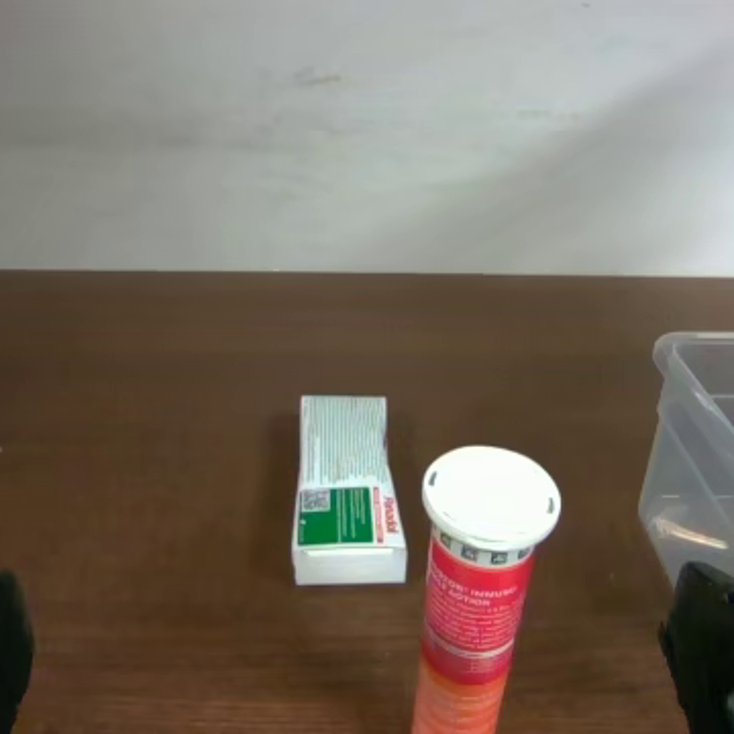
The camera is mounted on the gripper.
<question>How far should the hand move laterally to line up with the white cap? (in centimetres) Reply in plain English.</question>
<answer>The arm's lateral step to align the jaws with the white cap is 3.4 cm right.</answer>
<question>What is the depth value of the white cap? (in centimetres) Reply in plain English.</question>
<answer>From where the picture was taken, the white cap is about 16.3 cm away.</answer>
